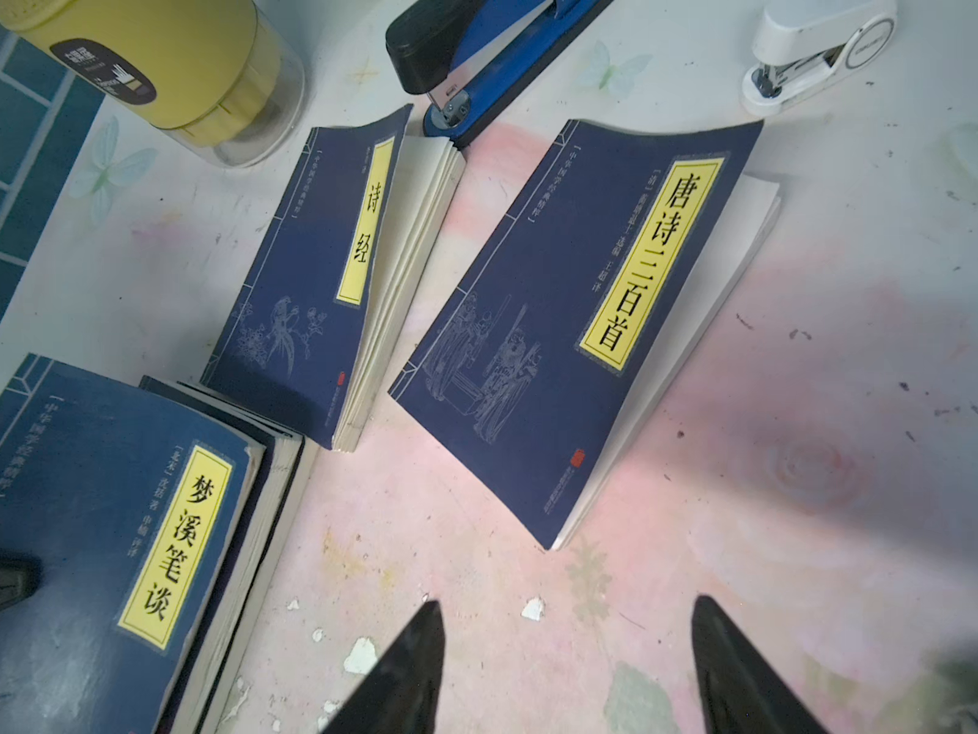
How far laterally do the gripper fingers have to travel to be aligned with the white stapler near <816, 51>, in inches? 5 inches right
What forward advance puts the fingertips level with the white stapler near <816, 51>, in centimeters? 18 centimeters
